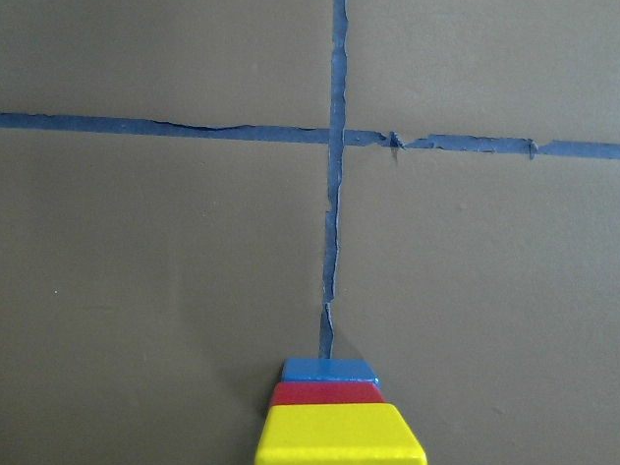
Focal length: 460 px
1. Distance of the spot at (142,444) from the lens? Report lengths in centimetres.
27.4 centimetres.
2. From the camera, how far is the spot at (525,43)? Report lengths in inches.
11.8 inches.
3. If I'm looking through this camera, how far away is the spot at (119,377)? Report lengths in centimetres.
27.7 centimetres.
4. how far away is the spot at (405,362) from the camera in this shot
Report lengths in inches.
11.0 inches.
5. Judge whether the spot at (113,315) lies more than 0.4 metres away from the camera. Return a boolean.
False
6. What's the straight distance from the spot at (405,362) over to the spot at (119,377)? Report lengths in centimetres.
17.5 centimetres.
